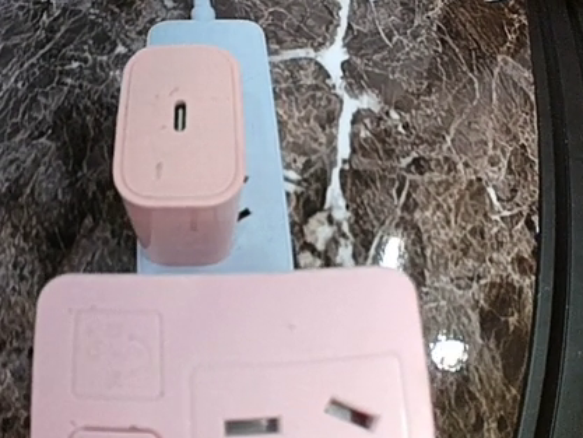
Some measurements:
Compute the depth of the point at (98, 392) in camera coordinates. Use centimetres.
6 centimetres
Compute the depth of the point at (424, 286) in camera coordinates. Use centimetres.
17 centimetres
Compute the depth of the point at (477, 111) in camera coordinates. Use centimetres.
22 centimetres
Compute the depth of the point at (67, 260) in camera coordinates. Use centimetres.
15 centimetres
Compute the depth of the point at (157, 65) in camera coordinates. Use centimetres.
10 centimetres
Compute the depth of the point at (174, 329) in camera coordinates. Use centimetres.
7 centimetres
